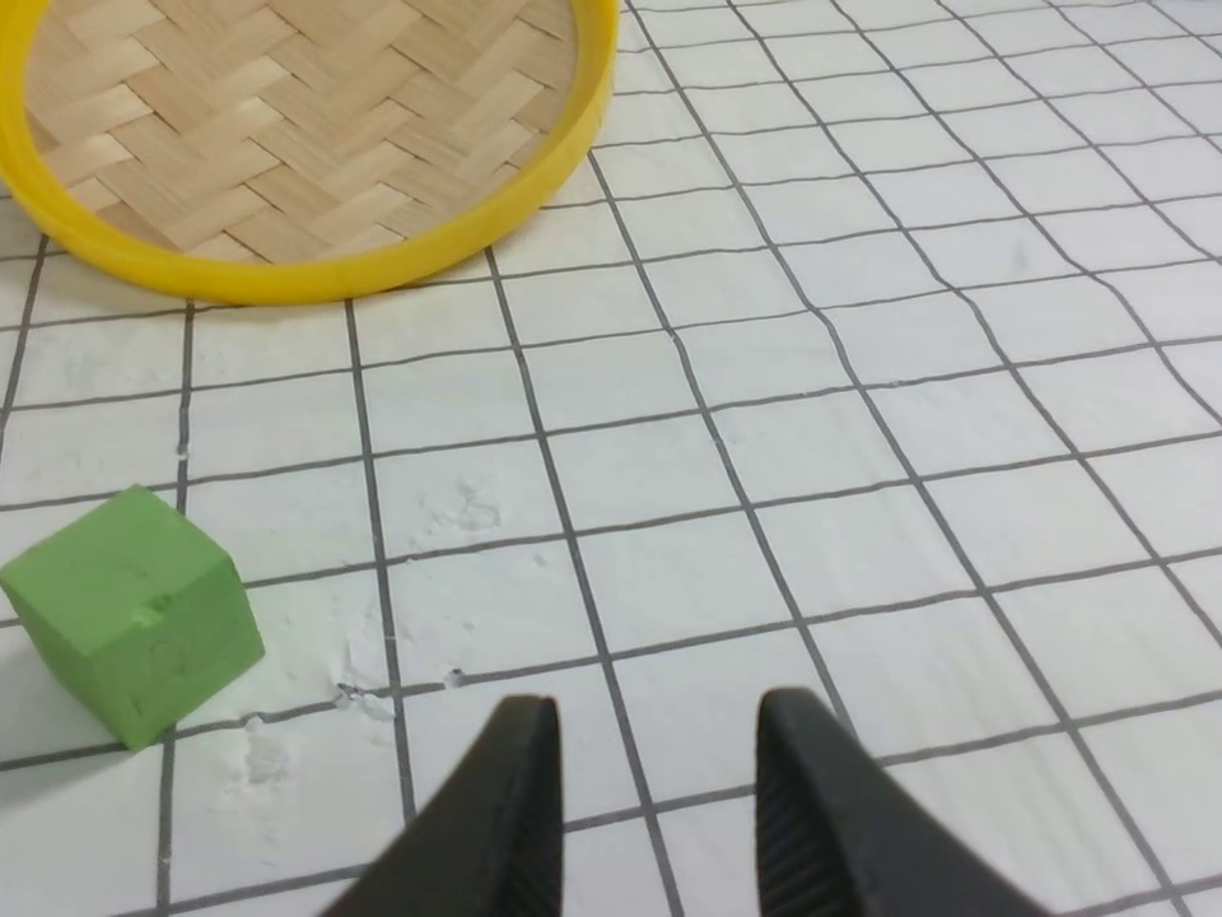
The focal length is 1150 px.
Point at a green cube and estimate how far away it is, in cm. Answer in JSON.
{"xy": [133, 610], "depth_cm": 22.8}
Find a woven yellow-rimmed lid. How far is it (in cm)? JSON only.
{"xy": [278, 127], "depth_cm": 40.8}
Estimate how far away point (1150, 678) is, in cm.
26.5
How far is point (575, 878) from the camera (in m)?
0.227
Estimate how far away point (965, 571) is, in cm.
28.7
